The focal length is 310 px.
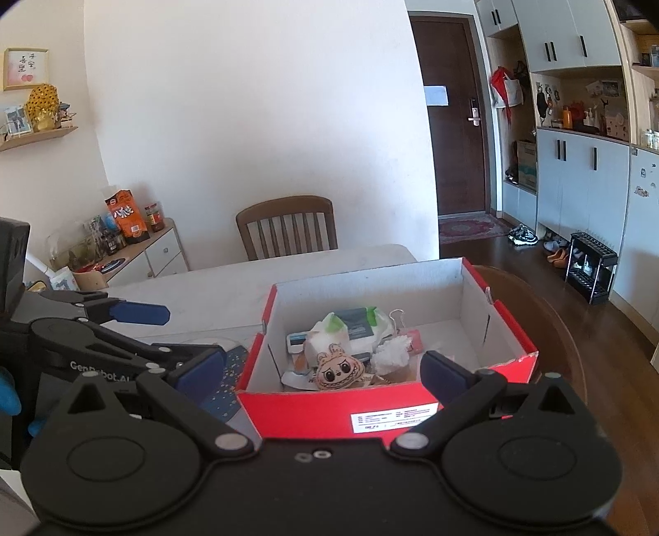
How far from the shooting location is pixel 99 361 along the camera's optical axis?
0.387 ft

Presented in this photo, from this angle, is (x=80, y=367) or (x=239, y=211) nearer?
(x=80, y=367)

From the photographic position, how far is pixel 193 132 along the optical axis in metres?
1.210

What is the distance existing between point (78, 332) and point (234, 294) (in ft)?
1.791

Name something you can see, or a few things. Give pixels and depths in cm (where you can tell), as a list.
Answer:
- dark blue speckled mat (231,367)
- beige cartoon plush (336,371): 31.6 cm
- wooden chair (288,227): 139.8 cm

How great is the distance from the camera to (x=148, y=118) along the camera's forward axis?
115.9 centimetres

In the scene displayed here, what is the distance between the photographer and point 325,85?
1120mm

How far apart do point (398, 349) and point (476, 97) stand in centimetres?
313.4

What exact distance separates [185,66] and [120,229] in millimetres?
838

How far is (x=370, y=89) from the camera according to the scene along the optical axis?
3.682ft

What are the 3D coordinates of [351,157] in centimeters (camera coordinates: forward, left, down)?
(127.7, -12.4, -55.2)

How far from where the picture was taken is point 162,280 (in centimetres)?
82.6

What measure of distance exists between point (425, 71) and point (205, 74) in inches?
86.45

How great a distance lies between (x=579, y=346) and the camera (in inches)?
45.64

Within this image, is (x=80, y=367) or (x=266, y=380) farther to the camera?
(x=266, y=380)

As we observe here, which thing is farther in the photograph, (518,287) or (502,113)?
(502,113)

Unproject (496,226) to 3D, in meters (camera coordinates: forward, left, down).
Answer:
(2.618, -1.693, -0.537)

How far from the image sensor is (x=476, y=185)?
2824 millimetres
